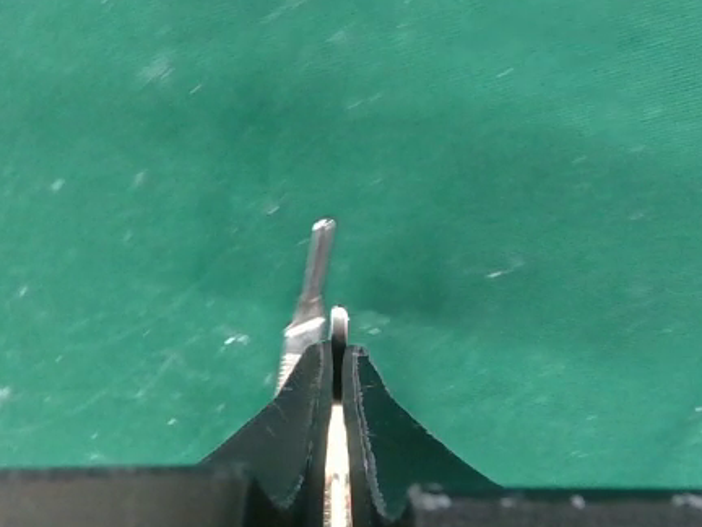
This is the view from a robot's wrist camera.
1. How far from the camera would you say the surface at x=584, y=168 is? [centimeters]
approximately 14.0 centimeters
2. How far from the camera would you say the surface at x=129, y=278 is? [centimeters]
approximately 16.6 centimeters
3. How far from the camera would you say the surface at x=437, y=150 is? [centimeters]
approximately 14.0 centimeters
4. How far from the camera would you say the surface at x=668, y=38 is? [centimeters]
approximately 12.5 centimeters
